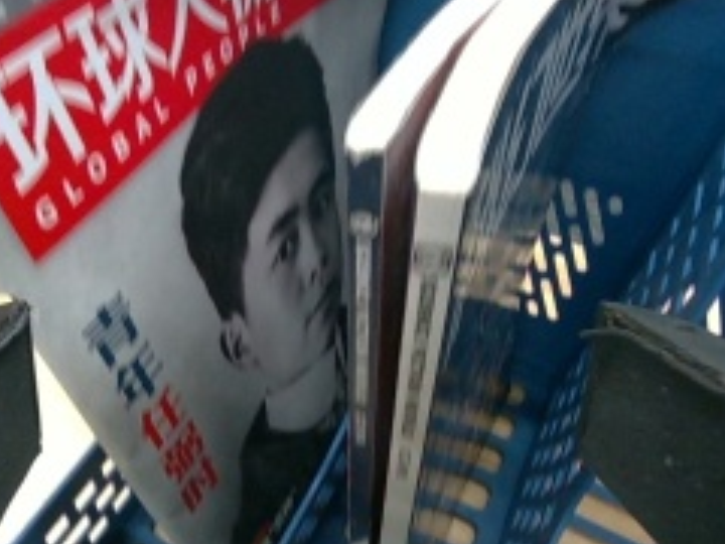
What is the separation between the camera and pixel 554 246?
0.340m

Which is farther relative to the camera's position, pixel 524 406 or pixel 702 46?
pixel 524 406

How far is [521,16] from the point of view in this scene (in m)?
0.138

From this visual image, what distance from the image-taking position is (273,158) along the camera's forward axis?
0.788ft

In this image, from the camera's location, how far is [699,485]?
2.95 inches

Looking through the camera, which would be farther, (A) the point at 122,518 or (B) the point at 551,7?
(A) the point at 122,518

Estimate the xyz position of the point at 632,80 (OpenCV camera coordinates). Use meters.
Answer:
(0.102, -0.074, 0.274)

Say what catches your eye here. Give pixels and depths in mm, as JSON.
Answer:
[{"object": "red-titled magazine", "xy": [170, 200], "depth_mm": 188}]

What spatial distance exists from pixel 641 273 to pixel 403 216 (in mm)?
211

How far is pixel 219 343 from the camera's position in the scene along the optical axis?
8.77 inches

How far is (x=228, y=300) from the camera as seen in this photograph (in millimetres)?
224

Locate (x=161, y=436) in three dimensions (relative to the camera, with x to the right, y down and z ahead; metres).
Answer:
(-0.064, 0.052, 0.199)

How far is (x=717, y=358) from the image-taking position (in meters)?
0.078

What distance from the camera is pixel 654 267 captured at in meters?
0.286

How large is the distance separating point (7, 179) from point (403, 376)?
0.096m

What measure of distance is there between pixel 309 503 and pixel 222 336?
0.079 meters

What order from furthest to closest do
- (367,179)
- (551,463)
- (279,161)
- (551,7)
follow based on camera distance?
(551,463) → (279,161) → (551,7) → (367,179)

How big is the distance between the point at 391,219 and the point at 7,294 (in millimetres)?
92
